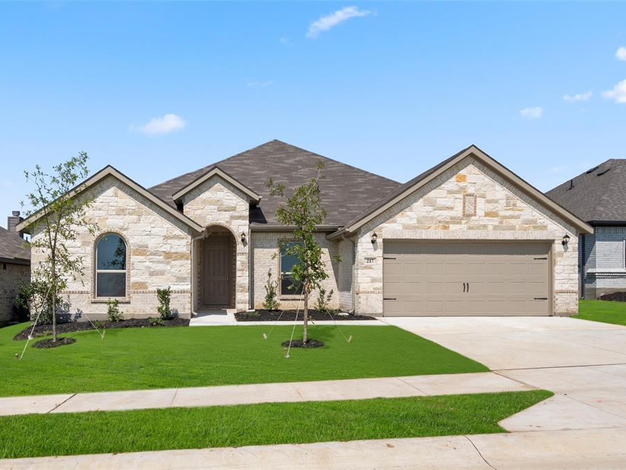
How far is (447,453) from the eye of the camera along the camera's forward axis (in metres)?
5.58

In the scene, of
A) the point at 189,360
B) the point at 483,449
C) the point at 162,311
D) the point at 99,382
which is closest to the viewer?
the point at 483,449

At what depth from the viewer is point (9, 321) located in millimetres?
18859

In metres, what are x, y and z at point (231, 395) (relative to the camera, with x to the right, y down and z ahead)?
(-1.21, 2.40, 7.66)

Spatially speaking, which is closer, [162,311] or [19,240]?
[162,311]

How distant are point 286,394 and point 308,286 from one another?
4.89 m

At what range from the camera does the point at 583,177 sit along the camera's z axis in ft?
112

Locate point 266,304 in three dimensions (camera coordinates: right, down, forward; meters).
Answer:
(-1.77, 2.69, 19.72)

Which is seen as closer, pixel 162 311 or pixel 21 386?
pixel 21 386

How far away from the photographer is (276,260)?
2017 centimetres

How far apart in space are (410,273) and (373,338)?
5.77 meters

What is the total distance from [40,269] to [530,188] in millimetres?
17036

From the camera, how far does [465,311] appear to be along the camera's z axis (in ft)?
61.1

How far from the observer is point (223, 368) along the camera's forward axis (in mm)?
9623

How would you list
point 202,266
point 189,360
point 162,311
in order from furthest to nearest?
point 202,266 → point 162,311 → point 189,360

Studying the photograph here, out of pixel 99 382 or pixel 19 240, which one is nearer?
pixel 99 382

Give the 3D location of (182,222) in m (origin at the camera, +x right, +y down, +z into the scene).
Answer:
(-4.35, -0.42, 17.12)

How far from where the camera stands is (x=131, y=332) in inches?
571

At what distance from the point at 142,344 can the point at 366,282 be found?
829cm

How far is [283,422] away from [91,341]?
8425 millimetres

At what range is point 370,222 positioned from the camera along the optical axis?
714 inches

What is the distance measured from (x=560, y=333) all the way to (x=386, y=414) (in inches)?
389

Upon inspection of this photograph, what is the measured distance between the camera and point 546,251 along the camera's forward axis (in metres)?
19.1
